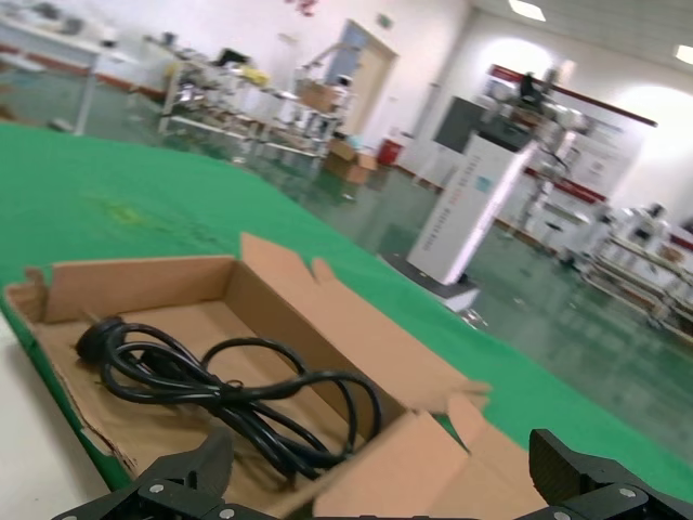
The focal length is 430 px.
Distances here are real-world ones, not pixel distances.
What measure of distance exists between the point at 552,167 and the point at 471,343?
7.295ft

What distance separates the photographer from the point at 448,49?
21.227 ft

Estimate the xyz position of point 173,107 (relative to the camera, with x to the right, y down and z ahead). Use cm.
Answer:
(-186.0, -164.4, 447.7)

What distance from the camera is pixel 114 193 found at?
585 mm

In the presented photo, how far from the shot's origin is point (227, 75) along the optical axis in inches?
170.28

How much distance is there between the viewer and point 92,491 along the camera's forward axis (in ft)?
0.79

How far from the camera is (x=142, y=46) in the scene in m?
4.27

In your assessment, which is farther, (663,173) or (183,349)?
(663,173)

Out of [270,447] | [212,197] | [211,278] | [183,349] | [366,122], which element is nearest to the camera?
[270,447]

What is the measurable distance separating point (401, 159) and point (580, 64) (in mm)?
2746

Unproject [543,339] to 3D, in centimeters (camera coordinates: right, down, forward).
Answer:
(150.3, 59.6, 326.9)

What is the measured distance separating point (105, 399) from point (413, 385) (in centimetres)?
27.2

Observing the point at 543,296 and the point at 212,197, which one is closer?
the point at 212,197

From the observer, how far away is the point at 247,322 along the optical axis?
0.44 m

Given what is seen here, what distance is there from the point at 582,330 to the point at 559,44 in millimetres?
4197

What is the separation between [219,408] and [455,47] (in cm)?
721.6

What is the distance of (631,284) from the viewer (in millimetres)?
5317

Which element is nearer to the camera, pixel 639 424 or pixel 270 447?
pixel 270 447

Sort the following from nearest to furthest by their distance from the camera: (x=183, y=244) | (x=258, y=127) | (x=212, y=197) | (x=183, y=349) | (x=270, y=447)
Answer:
(x=270, y=447) < (x=183, y=349) < (x=183, y=244) < (x=212, y=197) < (x=258, y=127)

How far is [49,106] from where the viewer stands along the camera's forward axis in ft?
11.54

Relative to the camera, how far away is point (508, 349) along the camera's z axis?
68.2 centimetres

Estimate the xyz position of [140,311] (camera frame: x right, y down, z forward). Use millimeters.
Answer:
(-190, 45, 385)

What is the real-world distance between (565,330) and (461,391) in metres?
3.69
